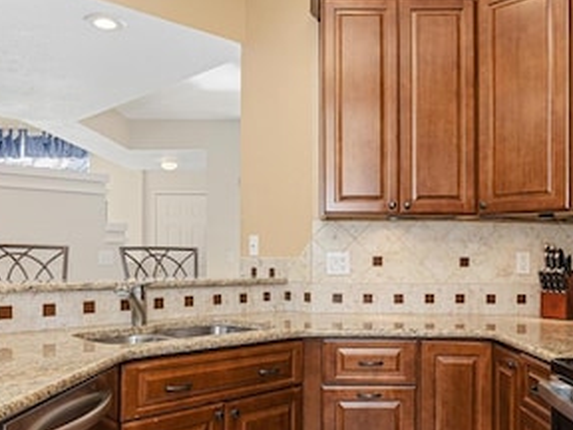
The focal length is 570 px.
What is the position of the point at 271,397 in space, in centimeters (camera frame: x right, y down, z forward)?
(-5, 69, 213)

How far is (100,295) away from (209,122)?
4.50 metres

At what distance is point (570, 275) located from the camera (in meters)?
2.55

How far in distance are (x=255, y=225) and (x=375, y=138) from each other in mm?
830

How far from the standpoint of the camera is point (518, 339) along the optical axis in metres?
1.96

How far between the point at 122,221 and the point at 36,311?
5.49 m

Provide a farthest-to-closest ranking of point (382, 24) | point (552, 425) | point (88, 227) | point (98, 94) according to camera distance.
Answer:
point (88, 227) > point (98, 94) > point (382, 24) > point (552, 425)

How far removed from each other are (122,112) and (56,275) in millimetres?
2073

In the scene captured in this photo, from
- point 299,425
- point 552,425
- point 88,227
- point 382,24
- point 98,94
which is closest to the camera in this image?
point 552,425

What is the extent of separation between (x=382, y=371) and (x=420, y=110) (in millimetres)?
1157

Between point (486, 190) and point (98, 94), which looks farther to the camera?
point (98, 94)

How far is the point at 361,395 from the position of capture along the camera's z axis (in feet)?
7.22

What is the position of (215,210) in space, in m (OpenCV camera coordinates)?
(-0.75, -0.03, 6.33)

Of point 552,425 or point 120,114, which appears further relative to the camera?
point 120,114

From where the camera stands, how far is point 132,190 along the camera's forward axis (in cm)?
761

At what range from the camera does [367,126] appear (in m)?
2.59

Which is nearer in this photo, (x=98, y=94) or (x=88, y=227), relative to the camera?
(x=98, y=94)

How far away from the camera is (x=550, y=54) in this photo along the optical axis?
2330 millimetres

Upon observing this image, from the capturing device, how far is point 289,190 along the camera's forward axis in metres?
2.95

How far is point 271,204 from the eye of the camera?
3.00m

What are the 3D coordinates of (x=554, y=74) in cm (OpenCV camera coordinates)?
(109, -57, 232)

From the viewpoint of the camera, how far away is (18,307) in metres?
2.18

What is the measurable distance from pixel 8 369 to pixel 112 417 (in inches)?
13.2
